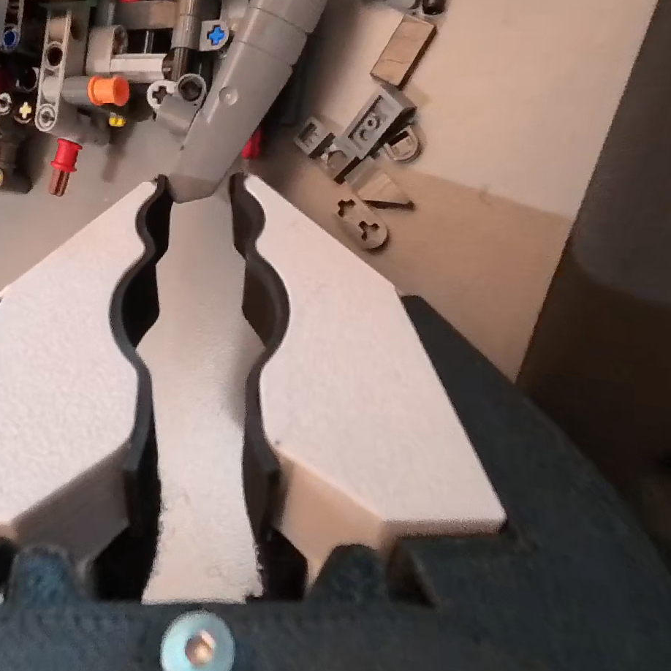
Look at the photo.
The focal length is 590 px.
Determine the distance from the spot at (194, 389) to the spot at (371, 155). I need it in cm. A straight line from the spot at (194, 389) to the spot at (371, 155) would be 7.7 centimetres long.
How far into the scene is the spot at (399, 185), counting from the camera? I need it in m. The range from the camera to the spot at (399, 185) is 0.142 metres.
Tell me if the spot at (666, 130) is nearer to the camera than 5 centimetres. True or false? False.
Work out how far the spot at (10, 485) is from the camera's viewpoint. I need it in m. The distance from the camera to the spot at (10, 485) is 0.063 metres.
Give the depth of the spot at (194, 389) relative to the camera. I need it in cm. Looking through the camera, the spot at (194, 389) is about 16.1 centimetres away.
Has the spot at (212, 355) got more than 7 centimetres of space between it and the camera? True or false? True.
